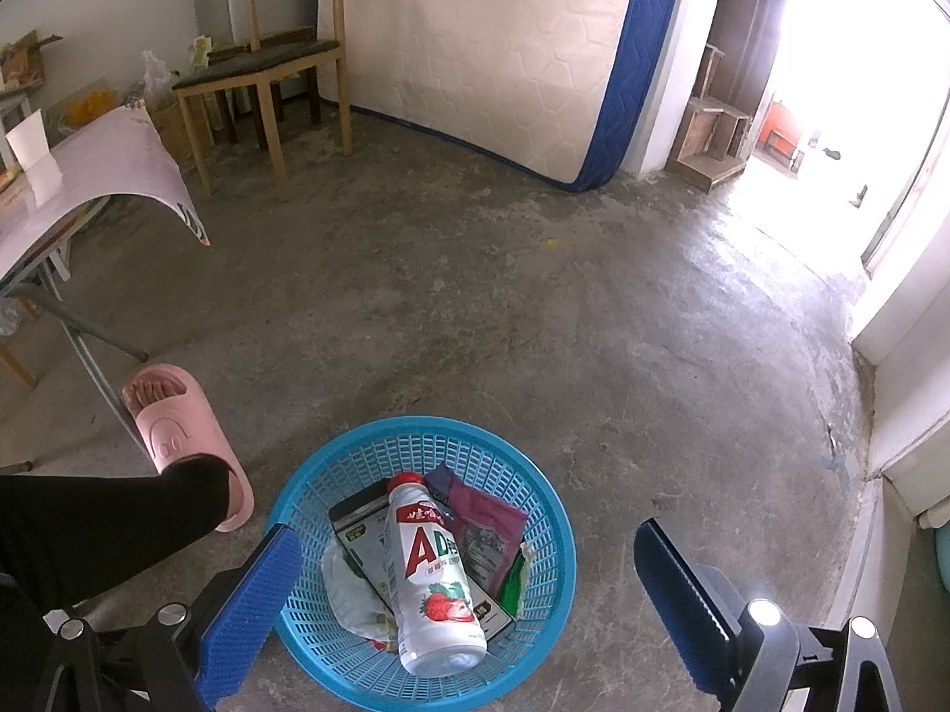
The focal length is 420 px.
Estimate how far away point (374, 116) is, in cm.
131.7
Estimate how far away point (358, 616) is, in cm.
36.0
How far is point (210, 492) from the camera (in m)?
0.43
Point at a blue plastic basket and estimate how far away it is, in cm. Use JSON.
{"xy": [537, 481], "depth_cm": 34.8}
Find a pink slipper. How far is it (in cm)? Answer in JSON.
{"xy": [179, 432], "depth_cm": 43.1}
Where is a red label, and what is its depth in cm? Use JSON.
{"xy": [420, 515], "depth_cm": 35.6}
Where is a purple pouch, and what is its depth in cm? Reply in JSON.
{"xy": [490, 528], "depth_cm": 39.2}
